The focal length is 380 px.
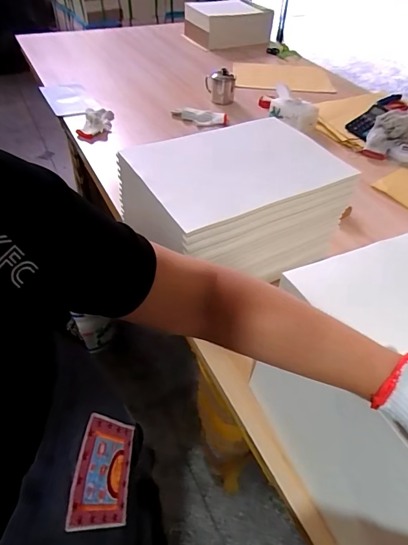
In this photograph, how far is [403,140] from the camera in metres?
1.22

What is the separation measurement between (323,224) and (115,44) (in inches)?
60.49

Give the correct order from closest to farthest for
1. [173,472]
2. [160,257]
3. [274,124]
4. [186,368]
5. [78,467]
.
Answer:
[78,467]
[160,257]
[274,124]
[173,472]
[186,368]

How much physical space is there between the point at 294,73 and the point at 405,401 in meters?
1.70

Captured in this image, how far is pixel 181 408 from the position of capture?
1.47 metres

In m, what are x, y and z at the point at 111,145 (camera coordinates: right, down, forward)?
(-0.298, -0.405, 1.231)

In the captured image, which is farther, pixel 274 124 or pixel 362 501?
pixel 274 124

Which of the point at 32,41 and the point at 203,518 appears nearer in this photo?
the point at 203,518

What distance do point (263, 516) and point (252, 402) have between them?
82.5 centimetres

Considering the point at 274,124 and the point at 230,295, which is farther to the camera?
the point at 274,124

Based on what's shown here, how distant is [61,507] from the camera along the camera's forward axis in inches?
10.82

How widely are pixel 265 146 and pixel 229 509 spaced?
1.12 metres

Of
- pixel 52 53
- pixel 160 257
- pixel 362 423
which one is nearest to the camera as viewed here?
pixel 160 257

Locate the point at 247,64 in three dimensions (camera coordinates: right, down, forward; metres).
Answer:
(0.198, -0.939, 1.739)

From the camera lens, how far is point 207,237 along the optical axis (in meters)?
0.61

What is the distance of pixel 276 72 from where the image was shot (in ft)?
5.59

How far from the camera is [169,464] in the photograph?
1327 mm

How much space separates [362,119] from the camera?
1.27 m

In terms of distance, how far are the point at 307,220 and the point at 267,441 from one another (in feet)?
1.32

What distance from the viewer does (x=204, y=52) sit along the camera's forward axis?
1.80 metres

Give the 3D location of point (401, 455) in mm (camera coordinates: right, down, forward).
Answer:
(184, 170, 358)

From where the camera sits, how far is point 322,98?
1.57 m

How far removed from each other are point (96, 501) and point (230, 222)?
0.42 m
